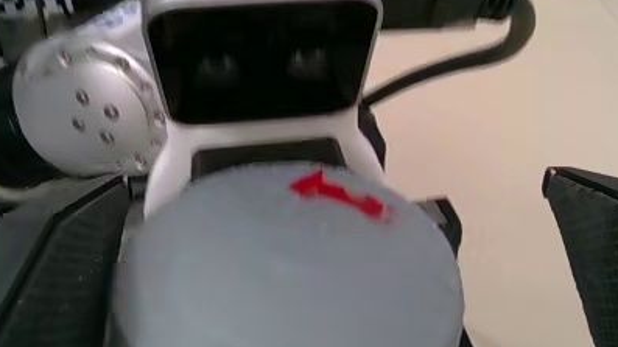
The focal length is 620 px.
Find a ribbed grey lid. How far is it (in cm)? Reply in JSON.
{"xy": [290, 321], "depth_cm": 7.2}
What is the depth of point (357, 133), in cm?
13.5
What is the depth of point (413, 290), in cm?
7.6
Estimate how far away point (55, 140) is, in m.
0.23
